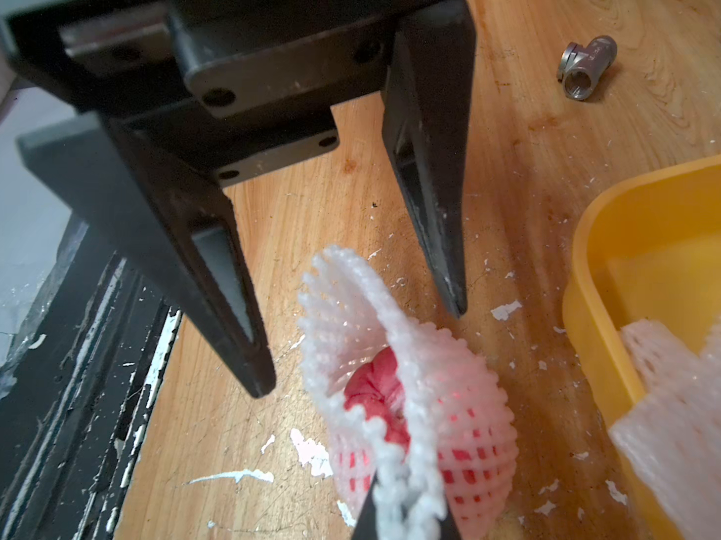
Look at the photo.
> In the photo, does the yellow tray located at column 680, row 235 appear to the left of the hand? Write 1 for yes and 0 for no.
0
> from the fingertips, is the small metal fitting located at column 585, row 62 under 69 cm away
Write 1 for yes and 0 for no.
1
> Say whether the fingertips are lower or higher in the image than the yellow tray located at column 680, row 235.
Lower.
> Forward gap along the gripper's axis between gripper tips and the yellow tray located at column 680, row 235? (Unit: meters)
0.149 m.
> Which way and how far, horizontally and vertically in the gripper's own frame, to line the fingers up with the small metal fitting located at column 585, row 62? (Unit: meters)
Right by 0.164 m, up by 0.125 m.
